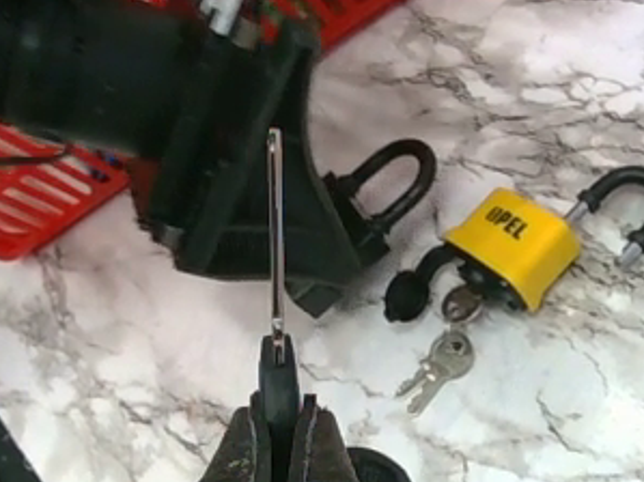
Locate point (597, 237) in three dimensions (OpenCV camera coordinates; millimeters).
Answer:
(114, -1, 351)

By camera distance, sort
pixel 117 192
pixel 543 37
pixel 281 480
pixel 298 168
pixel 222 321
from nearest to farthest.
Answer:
1. pixel 281 480
2. pixel 298 168
3. pixel 543 37
4. pixel 222 321
5. pixel 117 192

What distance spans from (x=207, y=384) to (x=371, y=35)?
0.216 meters

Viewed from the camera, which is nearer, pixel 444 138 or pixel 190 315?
pixel 444 138

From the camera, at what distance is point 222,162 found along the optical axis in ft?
0.993

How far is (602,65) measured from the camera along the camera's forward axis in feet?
1.281

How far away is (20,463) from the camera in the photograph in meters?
0.495

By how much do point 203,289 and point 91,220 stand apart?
0.132 meters

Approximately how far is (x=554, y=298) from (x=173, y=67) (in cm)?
17.7

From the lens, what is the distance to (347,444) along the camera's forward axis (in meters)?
0.370

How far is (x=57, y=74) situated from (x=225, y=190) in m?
0.068

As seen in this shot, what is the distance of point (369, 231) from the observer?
0.371m

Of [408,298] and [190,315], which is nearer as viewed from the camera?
[408,298]

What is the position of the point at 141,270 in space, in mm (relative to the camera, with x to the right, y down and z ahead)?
(-108, 18, 508)

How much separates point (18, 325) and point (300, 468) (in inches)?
19.17

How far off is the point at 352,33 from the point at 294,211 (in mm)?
193

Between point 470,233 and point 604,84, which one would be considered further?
point 604,84

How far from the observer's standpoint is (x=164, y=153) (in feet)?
1.007

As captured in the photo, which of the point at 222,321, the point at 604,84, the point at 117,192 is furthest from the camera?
the point at 117,192

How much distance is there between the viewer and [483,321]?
362mm

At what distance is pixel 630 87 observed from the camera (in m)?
0.377

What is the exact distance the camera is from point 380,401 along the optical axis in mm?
373

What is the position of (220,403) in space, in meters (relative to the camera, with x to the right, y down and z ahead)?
(-0.051, 0.083, 0.425)
